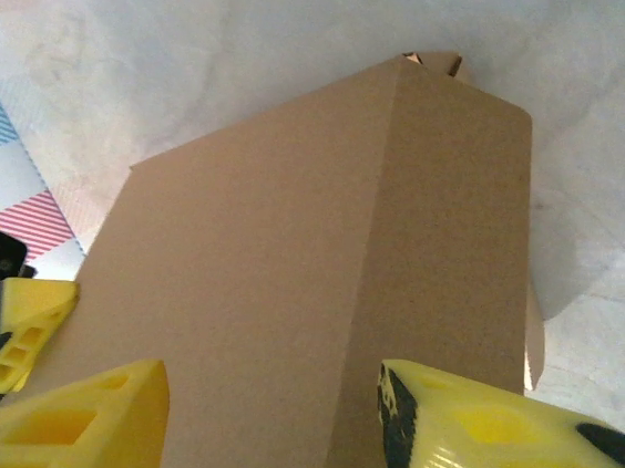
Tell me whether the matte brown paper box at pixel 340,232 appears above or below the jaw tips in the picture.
above

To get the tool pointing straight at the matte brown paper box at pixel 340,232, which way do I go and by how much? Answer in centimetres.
right 2.0, then up 1.3

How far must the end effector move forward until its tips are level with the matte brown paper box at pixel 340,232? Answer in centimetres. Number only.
4.3

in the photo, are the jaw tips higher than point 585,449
yes

